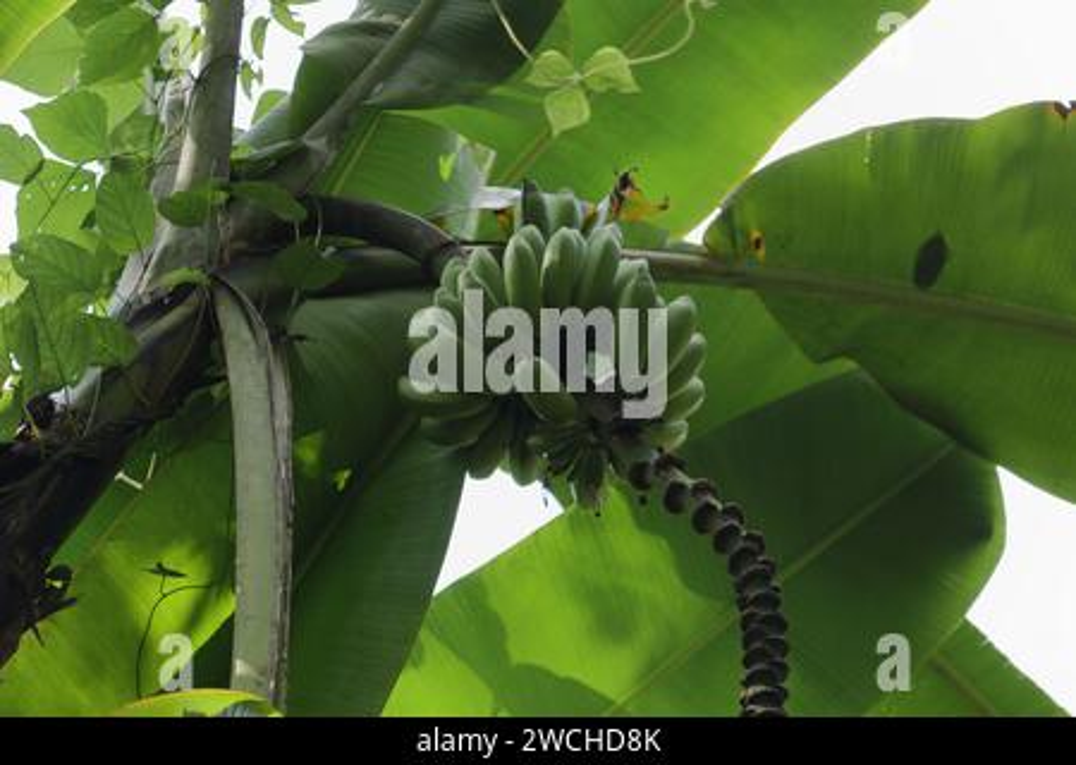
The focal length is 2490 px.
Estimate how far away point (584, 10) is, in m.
4.01
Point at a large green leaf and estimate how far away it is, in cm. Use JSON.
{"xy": [675, 594], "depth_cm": 377.1}
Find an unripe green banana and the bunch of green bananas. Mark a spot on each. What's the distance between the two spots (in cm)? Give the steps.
Unripe green banana: at (441, 400), depth ~ 328.9 cm
Bunch of green bananas: at (551, 405), depth ~ 312.8 cm
Offset in the image plane ~ 14.5 cm
Depth offset = 328.9 - 312.8 = 16.1 cm
Distance = sqrt(offset in the image plane**2 + depth offset**2) = sqrt(14.5**2 + 16.1**2) = 21.7 cm
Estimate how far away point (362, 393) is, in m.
3.58
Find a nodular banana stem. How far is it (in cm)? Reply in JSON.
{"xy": [740, 562], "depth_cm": 283.5}
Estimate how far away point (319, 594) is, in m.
3.60
